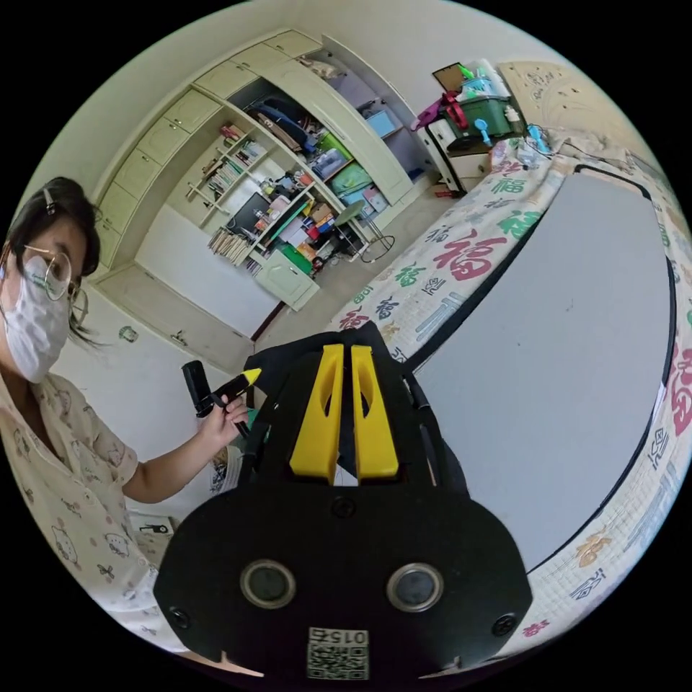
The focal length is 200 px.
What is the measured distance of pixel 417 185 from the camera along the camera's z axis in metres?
2.74

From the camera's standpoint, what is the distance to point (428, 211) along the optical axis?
2404 mm

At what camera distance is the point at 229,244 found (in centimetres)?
243.7

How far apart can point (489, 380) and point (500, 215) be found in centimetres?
81.6

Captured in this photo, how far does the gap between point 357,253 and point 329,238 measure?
576 mm

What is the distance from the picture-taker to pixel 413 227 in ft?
7.99

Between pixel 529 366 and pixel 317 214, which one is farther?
pixel 317 214

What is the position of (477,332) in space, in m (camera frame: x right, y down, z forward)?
(0.358, -0.063, 0.485)

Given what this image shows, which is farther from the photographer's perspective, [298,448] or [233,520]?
[298,448]

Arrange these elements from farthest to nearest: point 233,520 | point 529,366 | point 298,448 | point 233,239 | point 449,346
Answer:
point 233,239 → point 449,346 → point 529,366 → point 298,448 → point 233,520

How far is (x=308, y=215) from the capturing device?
9.236 feet

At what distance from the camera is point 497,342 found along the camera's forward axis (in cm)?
43.4

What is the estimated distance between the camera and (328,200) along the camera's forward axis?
8.598 ft

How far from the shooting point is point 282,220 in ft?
8.60

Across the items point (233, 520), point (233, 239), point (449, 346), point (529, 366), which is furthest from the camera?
point (233, 239)

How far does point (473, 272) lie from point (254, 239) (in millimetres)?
3117

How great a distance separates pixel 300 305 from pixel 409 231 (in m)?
2.08

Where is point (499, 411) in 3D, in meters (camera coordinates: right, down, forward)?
(0.330, 0.119, 0.356)

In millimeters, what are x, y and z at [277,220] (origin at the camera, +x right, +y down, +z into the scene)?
(-999, -1950, 2453)

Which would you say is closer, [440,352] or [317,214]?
[440,352]

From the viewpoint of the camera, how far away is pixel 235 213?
266.5 centimetres

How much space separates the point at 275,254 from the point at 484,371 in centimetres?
315.2

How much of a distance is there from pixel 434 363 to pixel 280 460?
543 millimetres
